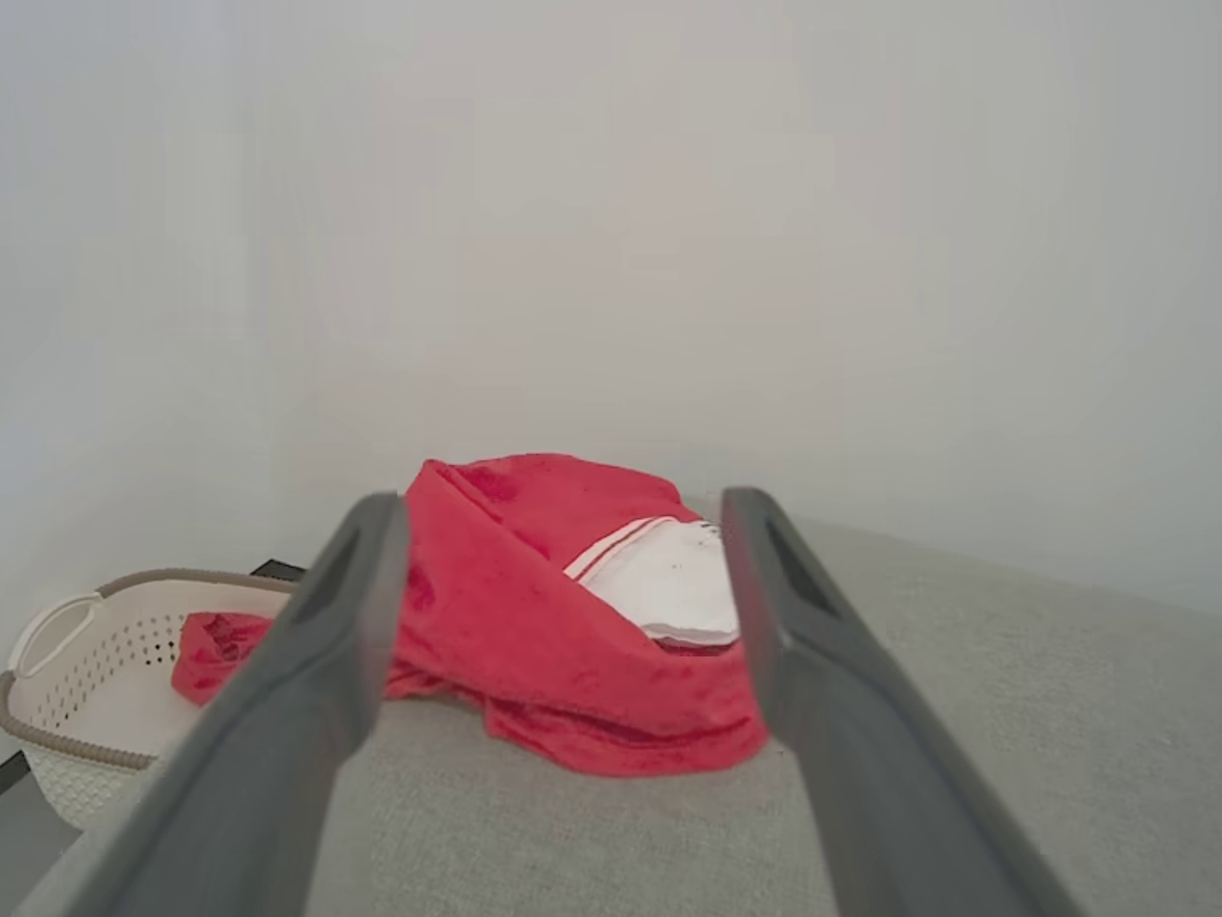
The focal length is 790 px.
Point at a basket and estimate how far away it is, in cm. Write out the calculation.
Position in the image: (87, 703)
Edges: (25, 754), (219, 573)
Apparent size = √((219 - 25)² + (754 - 573)²) = 265 px
True size ≈ 25.3 cm
Depth = focal length · true size / apparent size = 790 · 25.3 / 265 = 75.4 cm
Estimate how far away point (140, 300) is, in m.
0.783
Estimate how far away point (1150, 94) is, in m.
0.550
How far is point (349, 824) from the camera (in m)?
0.327
